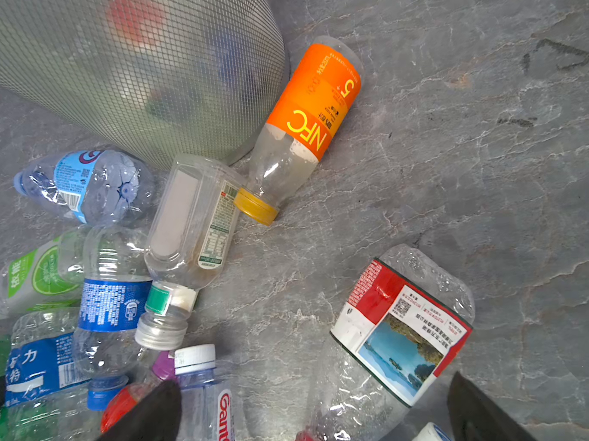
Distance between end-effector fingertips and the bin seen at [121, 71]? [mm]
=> 220mm.
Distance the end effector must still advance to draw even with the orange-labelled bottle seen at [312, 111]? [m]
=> 0.196m.
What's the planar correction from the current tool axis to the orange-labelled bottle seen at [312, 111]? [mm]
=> 2mm right, 62mm up.
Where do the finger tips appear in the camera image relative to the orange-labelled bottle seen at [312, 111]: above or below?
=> Below.
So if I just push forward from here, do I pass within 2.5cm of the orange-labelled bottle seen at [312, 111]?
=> No.
